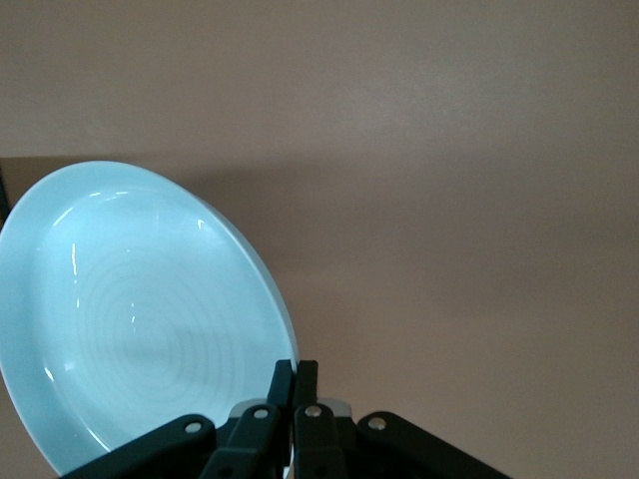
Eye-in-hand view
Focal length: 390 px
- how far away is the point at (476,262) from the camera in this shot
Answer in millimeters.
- Roughly 471 mm
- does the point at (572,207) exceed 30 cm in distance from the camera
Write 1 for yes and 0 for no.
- 1
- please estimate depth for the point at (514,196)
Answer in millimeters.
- Roughly 449 mm
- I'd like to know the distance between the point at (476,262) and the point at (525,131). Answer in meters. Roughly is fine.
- Roughly 0.16 m
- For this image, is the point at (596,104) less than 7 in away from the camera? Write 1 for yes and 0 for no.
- 0
